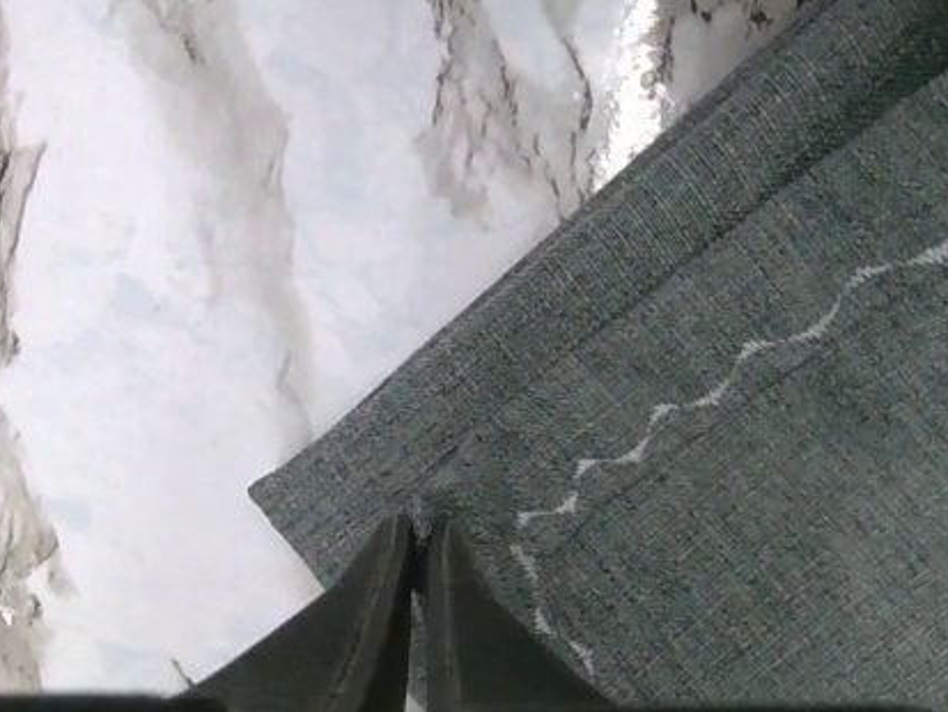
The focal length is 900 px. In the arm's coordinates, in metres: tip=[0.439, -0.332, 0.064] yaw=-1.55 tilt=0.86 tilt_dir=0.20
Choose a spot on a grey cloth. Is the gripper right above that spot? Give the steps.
Grey cloth: pixel (818, 423)
Where the gripper would land: (463, 520)
Offset right in the image ≈ 0.067 m
Offset up in the image ≈ 0.020 m
Image right, in the arm's axes = (cos(yaw), sin(yaw)) = (cos(-1.55), sin(-1.55)) = (0.021, -1.000)
Image up, in the arm's axes = (-sin(yaw), cos(yaw)) = (1.000, 0.021)
Move = offset right * image right + offset up * image up = 0.067 * (0.021, -1.000) + 0.020 * (1.000, 0.021) = (0.021, -0.067) m
Goal = tip + move = (0.439, -0.332) + (0.021, -0.067) = (0.460, -0.399) m
Length of the move = sqrt(0.021^2 + (-0.067)^2) = 0.070 m
Lined up (within 0.02 m)? 0.070 >= 0.02, so no
